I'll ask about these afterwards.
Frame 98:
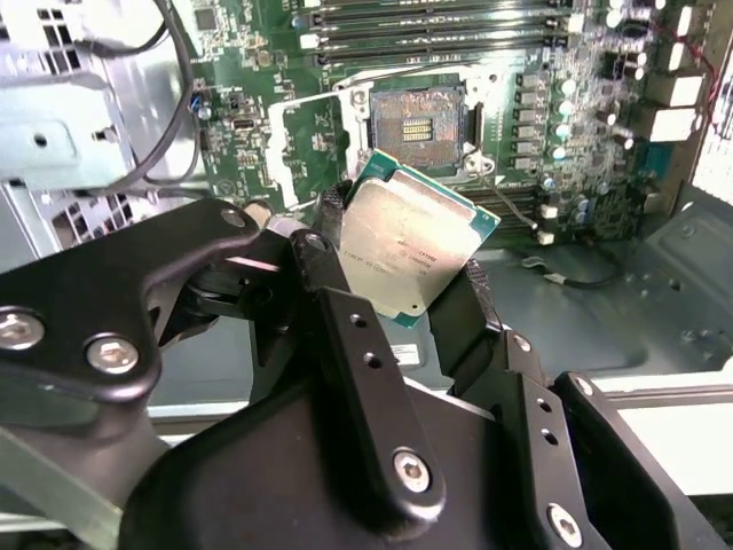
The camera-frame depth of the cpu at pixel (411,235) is 0.145 metres.
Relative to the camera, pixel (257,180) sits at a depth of 0.309 metres.
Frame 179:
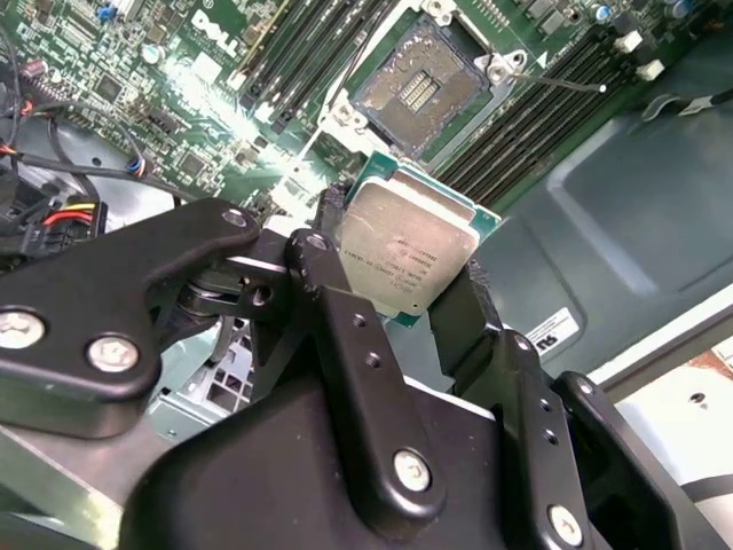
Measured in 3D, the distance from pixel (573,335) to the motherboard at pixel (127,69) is 0.263 metres.
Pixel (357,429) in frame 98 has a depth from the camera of 0.067 metres.
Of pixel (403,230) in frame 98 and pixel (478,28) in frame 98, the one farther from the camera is pixel (478,28) in frame 98.
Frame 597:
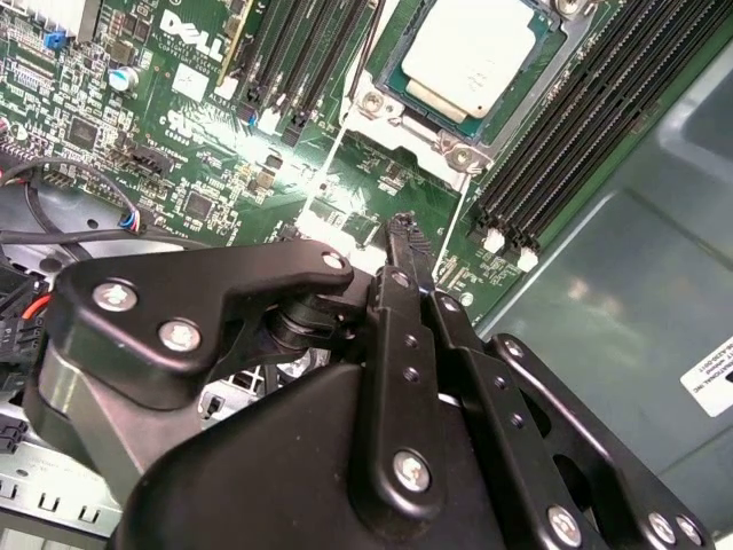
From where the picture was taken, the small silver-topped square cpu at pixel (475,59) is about 0.180 metres away.
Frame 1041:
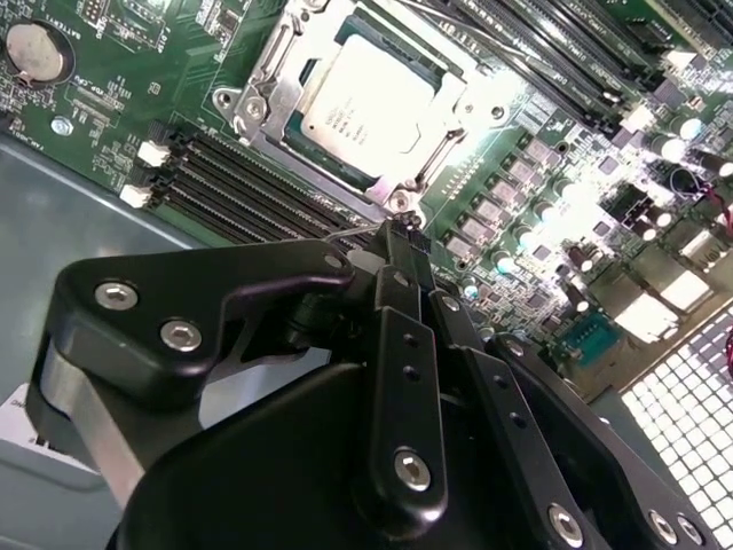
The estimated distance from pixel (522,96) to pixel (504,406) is 0.136 metres.
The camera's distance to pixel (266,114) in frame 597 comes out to 0.184 metres.
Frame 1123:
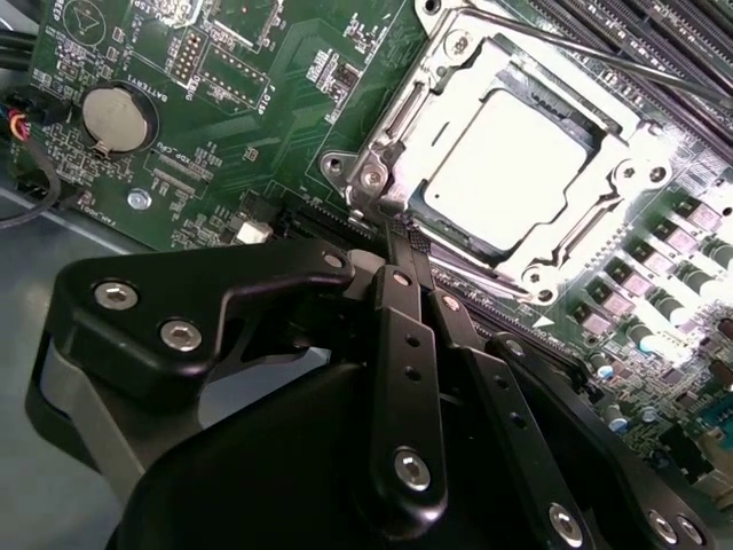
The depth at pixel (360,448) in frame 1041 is 0.069 metres.
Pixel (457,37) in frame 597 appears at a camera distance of 0.176 metres.
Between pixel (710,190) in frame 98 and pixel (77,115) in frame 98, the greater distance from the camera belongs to pixel (710,190) in frame 98.
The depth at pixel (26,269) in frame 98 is 0.068 metres.
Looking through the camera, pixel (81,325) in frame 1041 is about 0.066 metres away.
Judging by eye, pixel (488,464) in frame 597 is 0.080 metres from the camera.
